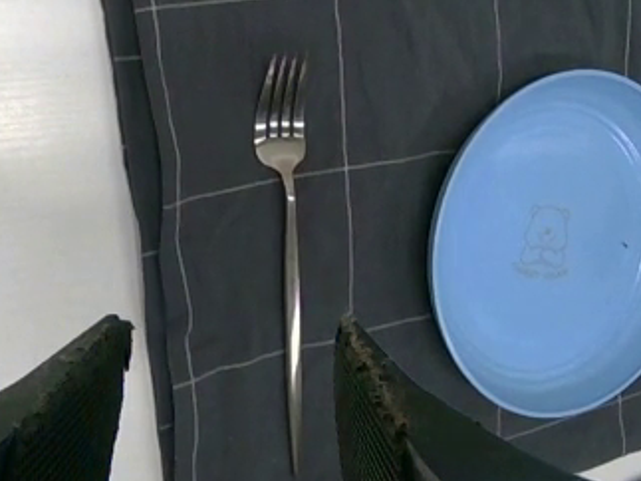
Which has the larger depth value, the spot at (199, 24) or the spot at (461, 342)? the spot at (461, 342)
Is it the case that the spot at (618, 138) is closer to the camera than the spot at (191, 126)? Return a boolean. false
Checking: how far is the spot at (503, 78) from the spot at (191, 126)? approximately 182 millimetres
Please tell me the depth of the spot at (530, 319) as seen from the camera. approximately 479 millimetres
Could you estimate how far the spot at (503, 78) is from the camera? approximately 439 millimetres
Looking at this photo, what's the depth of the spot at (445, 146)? approximately 428 millimetres
